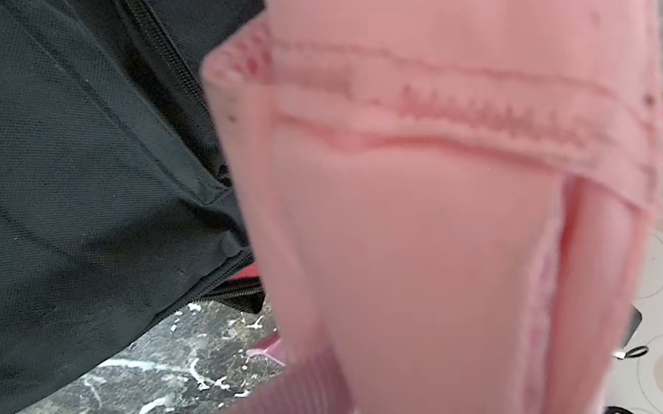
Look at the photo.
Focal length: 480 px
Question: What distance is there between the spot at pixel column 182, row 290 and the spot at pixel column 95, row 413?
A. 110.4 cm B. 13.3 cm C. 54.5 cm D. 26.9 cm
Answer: B.

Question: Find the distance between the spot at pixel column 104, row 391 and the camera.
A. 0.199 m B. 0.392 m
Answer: B.

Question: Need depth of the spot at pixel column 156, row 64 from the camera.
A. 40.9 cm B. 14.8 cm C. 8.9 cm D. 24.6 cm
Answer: D.

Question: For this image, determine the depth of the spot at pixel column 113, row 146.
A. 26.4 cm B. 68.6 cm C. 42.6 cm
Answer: A.

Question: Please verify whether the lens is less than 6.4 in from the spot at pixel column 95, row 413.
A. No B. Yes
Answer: A.

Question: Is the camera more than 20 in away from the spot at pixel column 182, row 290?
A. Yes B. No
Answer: B.

